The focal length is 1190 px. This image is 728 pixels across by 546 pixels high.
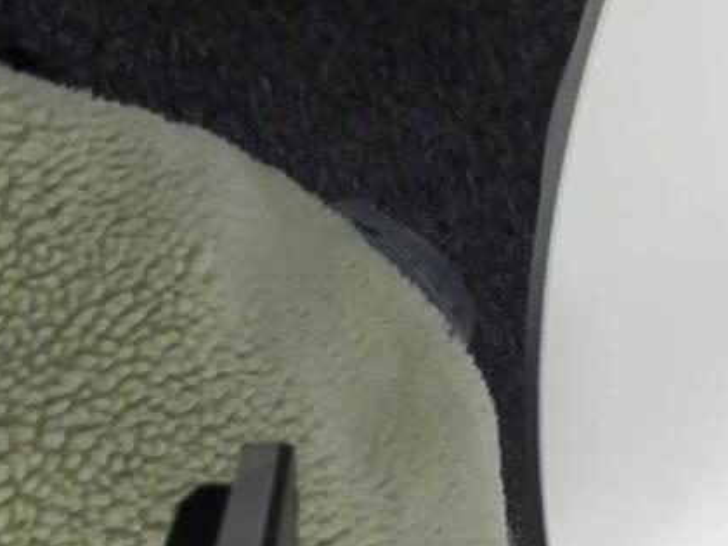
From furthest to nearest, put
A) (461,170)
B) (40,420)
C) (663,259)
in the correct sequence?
(461,170), (663,259), (40,420)

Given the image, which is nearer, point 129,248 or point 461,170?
point 129,248

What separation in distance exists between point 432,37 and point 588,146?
74.9 centimetres

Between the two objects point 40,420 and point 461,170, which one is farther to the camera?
point 461,170

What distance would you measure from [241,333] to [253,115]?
0.95 meters

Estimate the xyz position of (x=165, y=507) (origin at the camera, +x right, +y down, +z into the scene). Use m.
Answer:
(-0.045, 0.053, 0.267)

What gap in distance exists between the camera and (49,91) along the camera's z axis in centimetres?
30.2

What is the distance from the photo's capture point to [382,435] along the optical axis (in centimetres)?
34.5

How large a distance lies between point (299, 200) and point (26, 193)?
0.411ft

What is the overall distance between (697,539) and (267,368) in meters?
0.34

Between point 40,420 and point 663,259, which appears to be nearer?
point 40,420

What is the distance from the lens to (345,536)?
31.2 cm

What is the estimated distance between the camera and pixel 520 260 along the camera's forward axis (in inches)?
51.53

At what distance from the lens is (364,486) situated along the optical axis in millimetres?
325

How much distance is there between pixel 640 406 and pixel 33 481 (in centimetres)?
35.7

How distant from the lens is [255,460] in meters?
0.15

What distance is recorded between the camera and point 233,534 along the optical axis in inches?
5.07

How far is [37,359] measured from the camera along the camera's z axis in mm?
265

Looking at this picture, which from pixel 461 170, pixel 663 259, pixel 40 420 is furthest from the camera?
pixel 461 170

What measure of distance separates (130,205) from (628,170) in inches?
11.60

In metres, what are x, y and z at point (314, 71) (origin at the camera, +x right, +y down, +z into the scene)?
(-0.050, -0.205, 1.235)

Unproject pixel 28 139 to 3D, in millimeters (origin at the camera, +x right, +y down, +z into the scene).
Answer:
(-80, -31, 285)

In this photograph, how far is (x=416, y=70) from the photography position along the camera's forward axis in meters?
1.25
